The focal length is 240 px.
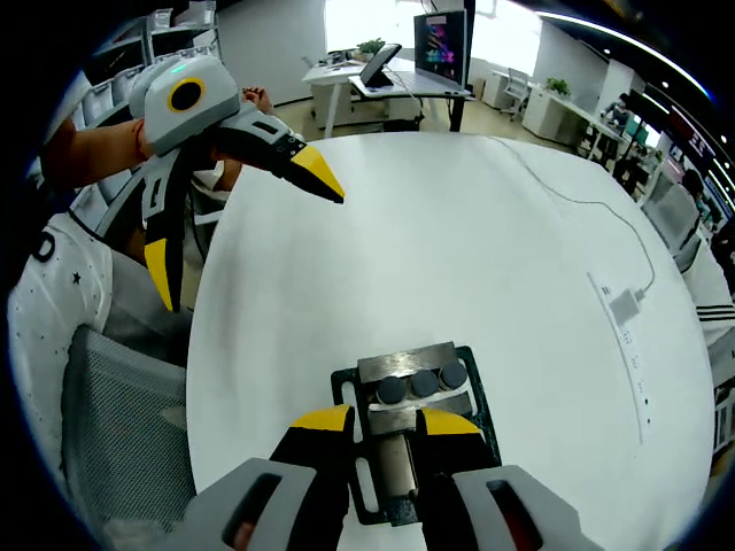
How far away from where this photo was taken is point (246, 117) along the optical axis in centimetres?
13.4

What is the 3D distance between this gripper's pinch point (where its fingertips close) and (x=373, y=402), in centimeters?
5.3

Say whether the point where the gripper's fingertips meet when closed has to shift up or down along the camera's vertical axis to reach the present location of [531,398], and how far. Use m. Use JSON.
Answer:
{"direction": "down", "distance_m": 0.048}

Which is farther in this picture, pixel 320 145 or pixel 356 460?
pixel 320 145

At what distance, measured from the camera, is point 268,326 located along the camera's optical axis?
9.49 inches

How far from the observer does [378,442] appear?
0.534 ft

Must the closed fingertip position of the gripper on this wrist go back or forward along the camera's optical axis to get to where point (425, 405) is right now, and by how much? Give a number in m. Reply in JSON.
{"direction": "forward", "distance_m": 0.034}

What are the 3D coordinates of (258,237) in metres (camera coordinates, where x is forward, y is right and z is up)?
(0.309, -0.167, 0.077)

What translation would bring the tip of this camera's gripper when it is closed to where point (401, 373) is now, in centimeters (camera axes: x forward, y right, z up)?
(5.0, 1.4, 0.1)

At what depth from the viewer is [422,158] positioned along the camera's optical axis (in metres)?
0.406

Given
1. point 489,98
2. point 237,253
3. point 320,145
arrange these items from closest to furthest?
point 237,253, point 320,145, point 489,98

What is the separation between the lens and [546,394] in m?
0.197

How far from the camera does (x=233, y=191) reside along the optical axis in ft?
1.238

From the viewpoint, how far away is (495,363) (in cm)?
21.9

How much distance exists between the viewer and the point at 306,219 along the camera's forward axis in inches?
12.68

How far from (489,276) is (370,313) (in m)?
0.150

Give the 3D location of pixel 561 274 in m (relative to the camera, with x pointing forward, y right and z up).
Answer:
(0.273, 0.258, 0.024)

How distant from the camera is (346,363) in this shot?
223mm

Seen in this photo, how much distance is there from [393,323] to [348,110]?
2.749 metres

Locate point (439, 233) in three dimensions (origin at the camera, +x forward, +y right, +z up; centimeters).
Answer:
(30.5, 8.0, 7.6)

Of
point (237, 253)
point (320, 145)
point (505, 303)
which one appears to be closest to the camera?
point (505, 303)

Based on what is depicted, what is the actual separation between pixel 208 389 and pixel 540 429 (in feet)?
1.149

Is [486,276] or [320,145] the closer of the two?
[486,276]

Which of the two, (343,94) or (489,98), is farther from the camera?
(489,98)

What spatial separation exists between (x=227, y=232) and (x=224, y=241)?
0.019 meters

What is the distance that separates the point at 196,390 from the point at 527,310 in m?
0.389

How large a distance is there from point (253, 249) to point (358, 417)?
249mm
